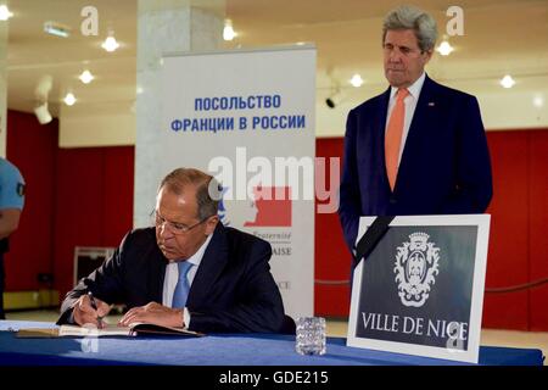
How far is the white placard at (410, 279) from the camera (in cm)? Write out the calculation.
Edge pixels: (422, 215), (422, 356)
Physical span ≈ 27.8 cm
Span in the image = 356 − 215 = 141 px
Focal length ≈ 860 px
Depth = focal length × physical span / span in the image = 860 × 27.8 / 141 = 169.6 cm
